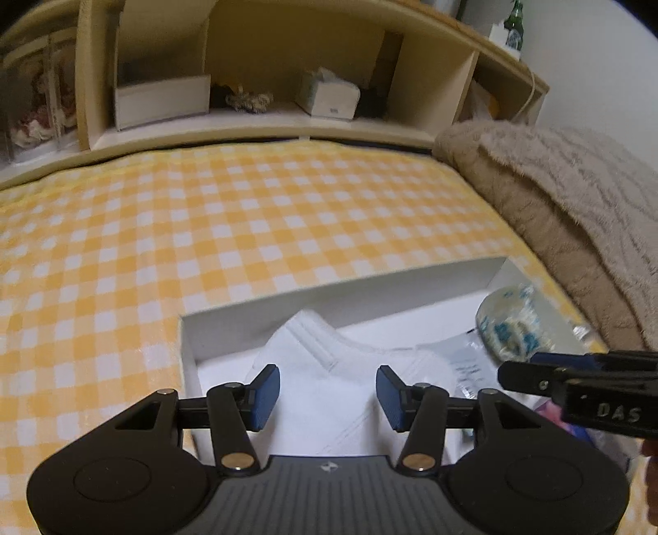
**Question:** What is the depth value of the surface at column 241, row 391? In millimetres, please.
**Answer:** 105 millimetres or so.

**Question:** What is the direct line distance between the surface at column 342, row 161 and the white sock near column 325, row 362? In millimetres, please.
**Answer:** About 344 millimetres.

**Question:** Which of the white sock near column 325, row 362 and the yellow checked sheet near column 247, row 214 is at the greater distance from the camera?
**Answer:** The yellow checked sheet.

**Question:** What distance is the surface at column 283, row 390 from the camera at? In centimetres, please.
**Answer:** That's 18.5 centimetres.

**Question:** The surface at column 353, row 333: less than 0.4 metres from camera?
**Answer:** yep

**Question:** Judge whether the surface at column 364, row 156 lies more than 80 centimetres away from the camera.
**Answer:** nope

